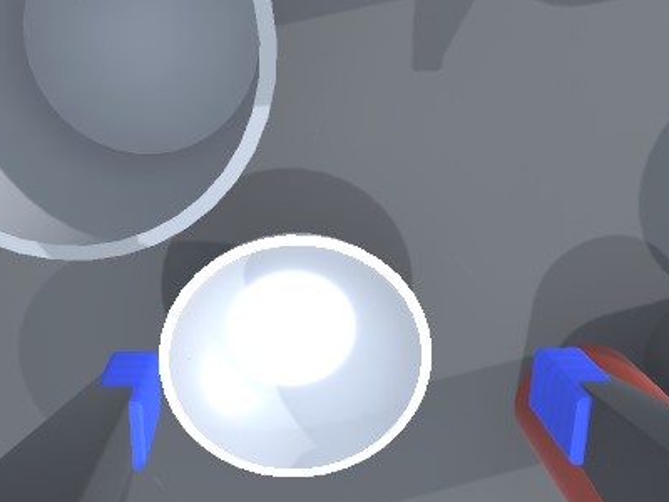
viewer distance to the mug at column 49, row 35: 18.0cm.
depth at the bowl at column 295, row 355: 22.7cm.
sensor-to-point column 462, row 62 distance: 20.2cm.
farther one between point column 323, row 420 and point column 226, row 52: Point column 323, row 420.
